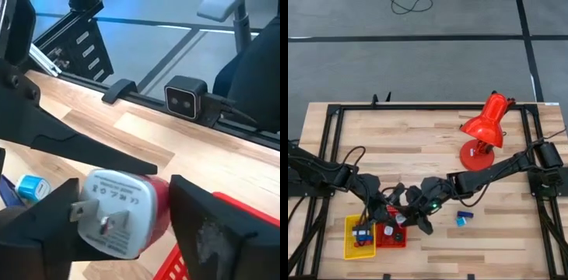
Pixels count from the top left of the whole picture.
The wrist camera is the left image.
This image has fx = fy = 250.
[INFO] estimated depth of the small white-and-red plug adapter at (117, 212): 4 in
